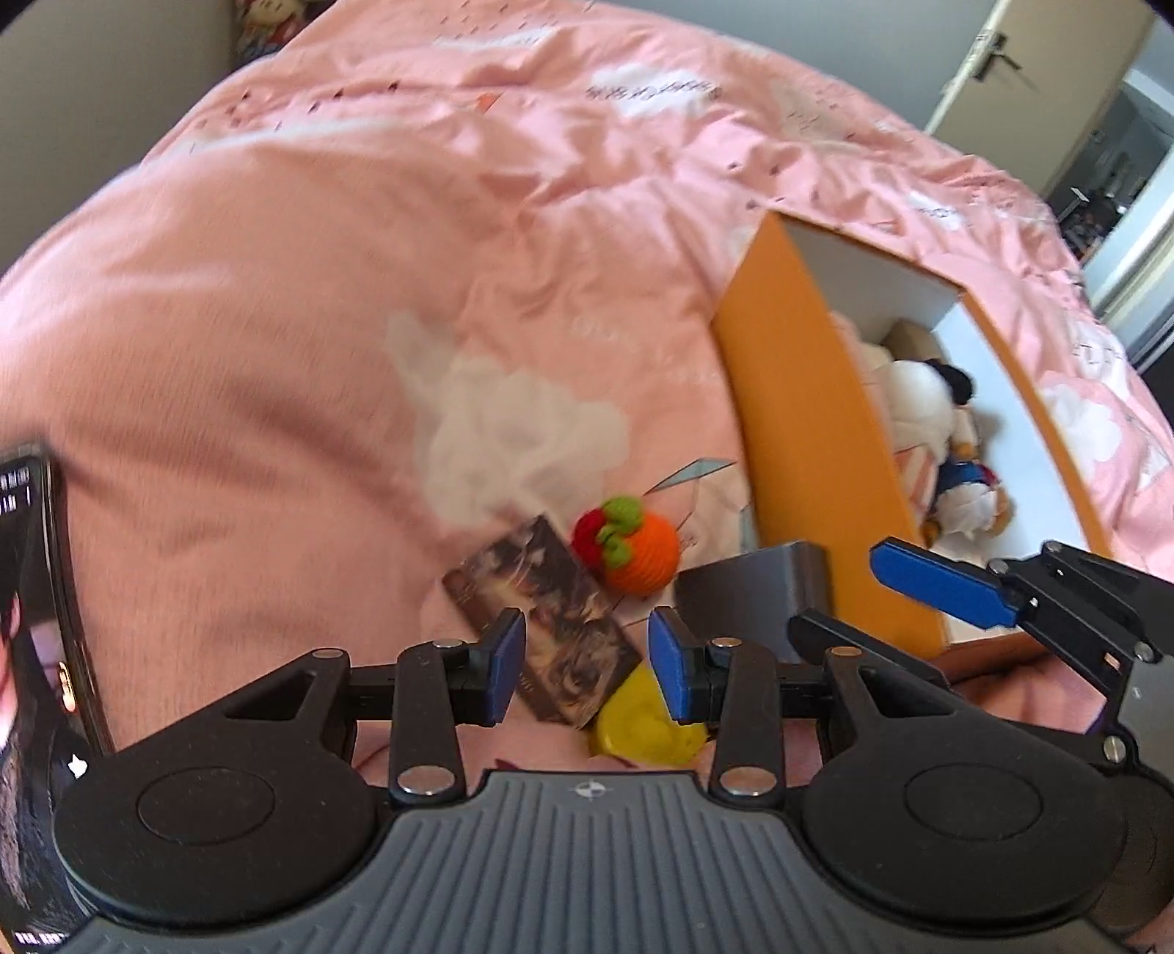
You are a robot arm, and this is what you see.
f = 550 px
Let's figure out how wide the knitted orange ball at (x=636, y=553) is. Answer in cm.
About 5.2 centimetres, judging by the image.
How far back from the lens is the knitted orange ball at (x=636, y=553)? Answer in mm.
Maybe 254 millimetres.
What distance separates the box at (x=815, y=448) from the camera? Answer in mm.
Roughly 262 millimetres.
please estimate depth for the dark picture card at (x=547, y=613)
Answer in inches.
It's about 9.2 inches away.
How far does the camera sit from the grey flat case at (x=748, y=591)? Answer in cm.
I'd say 24.0 centimetres.
